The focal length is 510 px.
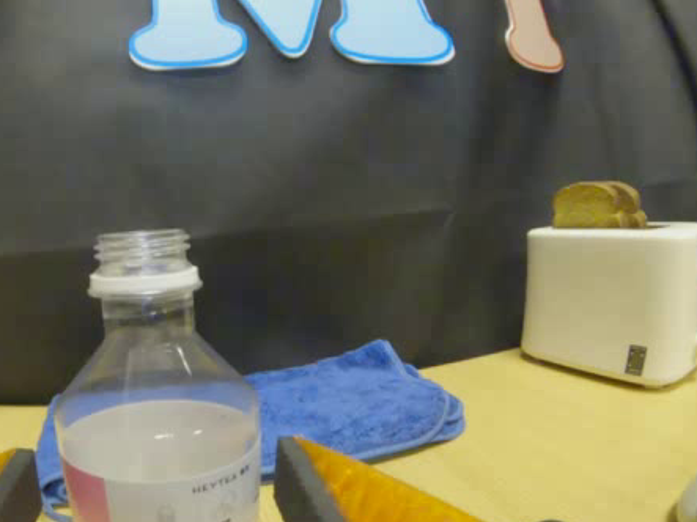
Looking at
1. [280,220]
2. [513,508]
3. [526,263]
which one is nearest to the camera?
[513,508]

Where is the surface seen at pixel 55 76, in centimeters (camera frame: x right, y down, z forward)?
(-26.4, -20.5, 38.8)

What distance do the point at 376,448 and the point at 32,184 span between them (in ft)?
1.325

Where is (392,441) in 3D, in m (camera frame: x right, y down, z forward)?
(0.046, 0.160, 0.385)

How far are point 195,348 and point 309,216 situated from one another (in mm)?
365

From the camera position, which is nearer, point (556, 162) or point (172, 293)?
point (172, 293)

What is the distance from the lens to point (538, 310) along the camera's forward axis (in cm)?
56.3

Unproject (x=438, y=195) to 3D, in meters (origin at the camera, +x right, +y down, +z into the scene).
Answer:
(0.105, -0.079, 0.561)

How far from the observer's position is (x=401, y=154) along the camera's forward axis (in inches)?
21.24

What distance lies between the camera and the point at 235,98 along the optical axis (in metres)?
0.461

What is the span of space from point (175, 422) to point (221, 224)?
1.173 ft

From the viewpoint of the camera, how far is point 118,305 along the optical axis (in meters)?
0.136

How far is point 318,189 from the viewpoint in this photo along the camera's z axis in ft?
1.651

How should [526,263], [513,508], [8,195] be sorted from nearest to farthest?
[513,508] < [8,195] < [526,263]

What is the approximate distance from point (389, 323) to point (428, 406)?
0.163 m

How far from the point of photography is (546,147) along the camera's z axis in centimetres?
63.2

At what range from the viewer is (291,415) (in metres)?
0.418

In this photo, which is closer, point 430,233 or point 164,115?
point 164,115

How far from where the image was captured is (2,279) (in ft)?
1.275

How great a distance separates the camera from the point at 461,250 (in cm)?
58.2

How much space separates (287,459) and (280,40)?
46.7 cm

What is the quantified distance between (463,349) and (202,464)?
20.32 inches
